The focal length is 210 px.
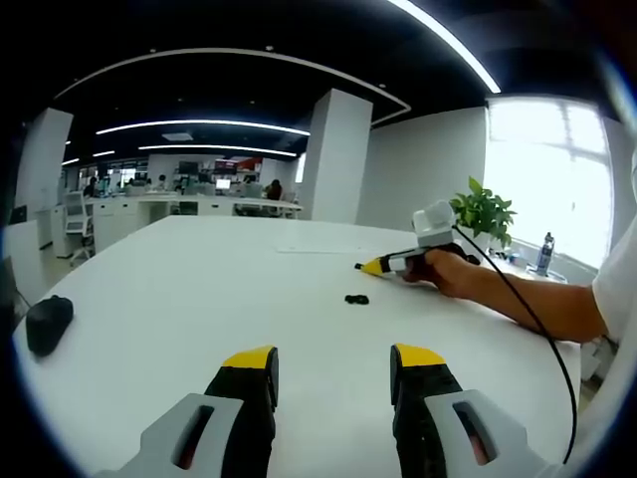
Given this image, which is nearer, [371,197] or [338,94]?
[338,94]

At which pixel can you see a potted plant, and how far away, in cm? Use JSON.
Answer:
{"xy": [485, 212], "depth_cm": 75.2}

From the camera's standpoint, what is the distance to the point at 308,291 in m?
0.288

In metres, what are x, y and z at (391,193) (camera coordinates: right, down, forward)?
(1.070, -0.938, 3.333)

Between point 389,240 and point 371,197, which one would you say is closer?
point 389,240

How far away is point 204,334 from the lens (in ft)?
0.523

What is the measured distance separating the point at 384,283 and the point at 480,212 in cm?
75.3

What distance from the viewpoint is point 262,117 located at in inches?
148.62

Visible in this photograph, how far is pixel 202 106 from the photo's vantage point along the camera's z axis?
9.971ft

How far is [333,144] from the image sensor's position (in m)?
2.893

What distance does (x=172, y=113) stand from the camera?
296.9 cm

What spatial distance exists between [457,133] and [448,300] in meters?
2.912

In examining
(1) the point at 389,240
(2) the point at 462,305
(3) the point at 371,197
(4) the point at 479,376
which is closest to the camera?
(4) the point at 479,376

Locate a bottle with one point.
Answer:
(545, 253)

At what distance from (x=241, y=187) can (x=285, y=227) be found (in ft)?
10.283

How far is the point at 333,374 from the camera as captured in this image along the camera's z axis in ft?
0.485

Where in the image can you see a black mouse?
(47, 324)

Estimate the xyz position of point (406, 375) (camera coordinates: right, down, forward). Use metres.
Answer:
(0.034, 0.054, 0.074)

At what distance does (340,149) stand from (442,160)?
1511 mm

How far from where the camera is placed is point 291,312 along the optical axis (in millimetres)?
231
